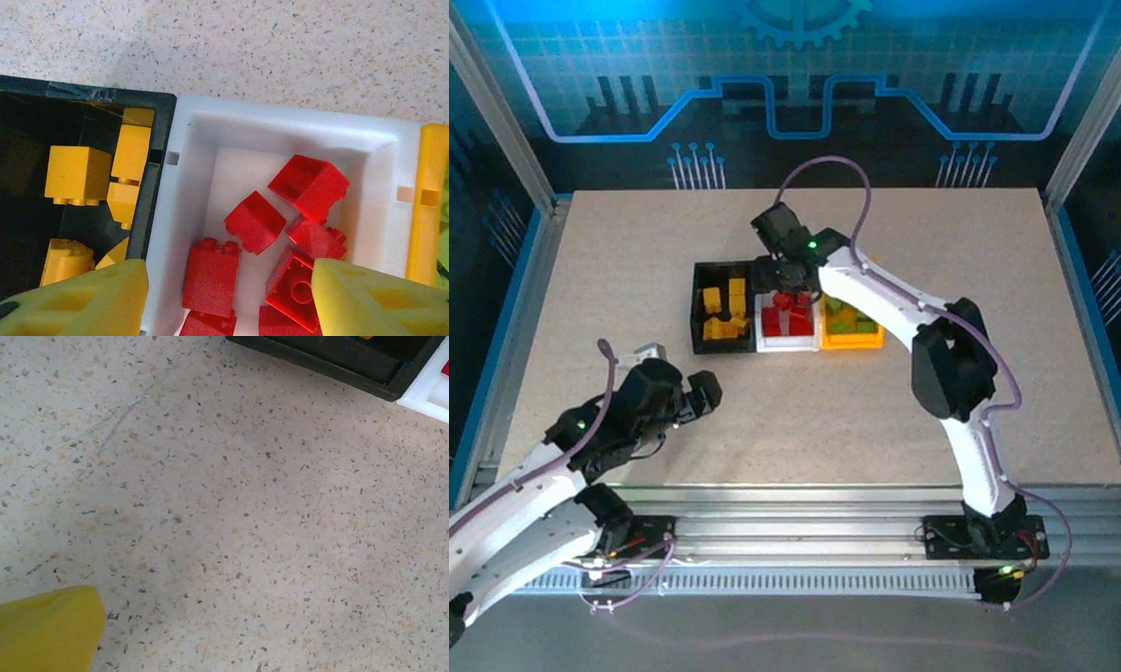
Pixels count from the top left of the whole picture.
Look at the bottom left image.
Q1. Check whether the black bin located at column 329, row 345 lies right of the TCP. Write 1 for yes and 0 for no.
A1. 1

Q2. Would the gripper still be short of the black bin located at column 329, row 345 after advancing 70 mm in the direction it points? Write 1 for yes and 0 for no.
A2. 1

